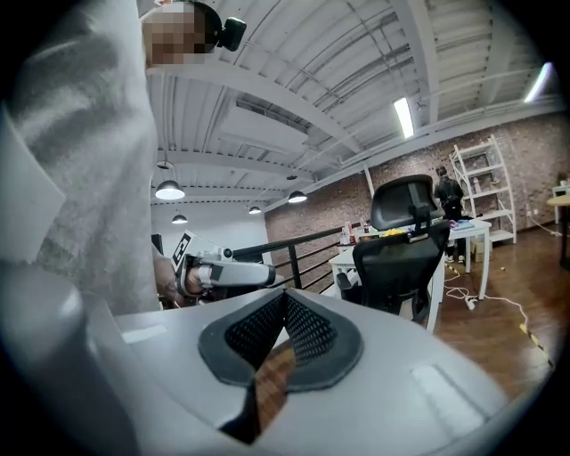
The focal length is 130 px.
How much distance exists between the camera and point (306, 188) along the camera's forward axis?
4787mm

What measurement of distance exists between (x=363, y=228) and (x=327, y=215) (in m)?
2.91

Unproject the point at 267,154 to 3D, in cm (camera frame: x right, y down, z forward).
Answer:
(-45.5, -170.4, 302.8)

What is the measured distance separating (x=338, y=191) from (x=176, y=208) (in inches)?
233.23

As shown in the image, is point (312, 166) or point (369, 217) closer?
point (369, 217)

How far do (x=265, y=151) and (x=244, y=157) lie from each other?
1.733 ft

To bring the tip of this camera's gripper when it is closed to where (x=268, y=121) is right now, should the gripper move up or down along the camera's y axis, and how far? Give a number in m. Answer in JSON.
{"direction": "up", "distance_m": 1.577}

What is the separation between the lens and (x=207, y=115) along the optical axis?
154.3 centimetres

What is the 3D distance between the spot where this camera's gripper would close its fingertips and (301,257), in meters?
1.46

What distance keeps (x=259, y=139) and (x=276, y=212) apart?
15.188ft

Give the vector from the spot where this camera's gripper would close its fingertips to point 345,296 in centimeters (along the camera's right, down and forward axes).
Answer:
(41.8, 44.8, 73.0)

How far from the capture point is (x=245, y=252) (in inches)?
40.65

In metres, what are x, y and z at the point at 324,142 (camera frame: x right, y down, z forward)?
(0.907, -1.948, 2.851)

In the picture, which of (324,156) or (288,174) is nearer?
(324,156)

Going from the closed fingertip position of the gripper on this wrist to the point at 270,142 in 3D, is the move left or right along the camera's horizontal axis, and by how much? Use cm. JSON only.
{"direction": "left", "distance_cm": 28.3}

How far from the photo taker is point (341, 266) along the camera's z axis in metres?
1.02

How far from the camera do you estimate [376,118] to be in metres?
2.03

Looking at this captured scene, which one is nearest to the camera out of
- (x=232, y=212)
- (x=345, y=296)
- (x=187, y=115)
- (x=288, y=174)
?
(x=345, y=296)

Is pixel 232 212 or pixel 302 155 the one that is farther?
pixel 232 212

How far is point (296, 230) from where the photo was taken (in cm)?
567.3

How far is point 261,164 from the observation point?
128.05 inches

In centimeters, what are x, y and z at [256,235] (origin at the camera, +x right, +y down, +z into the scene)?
(-148.5, 52.6, 646.6)

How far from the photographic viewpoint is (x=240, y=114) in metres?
1.44

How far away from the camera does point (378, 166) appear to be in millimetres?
2963

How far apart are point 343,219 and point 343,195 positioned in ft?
2.46

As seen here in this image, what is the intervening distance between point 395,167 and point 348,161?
1.22m

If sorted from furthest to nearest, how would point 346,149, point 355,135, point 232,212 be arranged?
point 232,212 → point 346,149 → point 355,135
